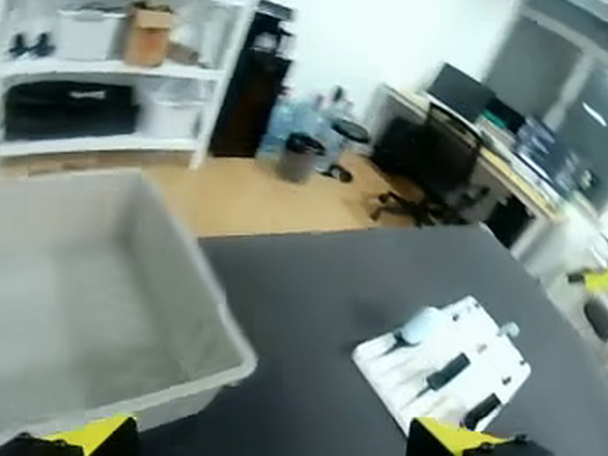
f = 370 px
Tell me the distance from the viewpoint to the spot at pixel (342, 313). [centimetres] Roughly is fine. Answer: The depth is 41 centimetres.
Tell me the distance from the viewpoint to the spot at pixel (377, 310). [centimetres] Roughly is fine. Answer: The depth is 44 centimetres.
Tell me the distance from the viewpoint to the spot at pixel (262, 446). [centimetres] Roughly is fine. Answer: The depth is 25 centimetres.
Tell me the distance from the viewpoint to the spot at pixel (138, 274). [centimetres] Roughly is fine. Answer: The depth is 33 centimetres.
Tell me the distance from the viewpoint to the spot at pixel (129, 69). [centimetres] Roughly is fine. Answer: The depth is 145 centimetres.
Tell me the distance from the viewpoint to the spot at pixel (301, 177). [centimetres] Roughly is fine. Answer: The depth is 230 centimetres.
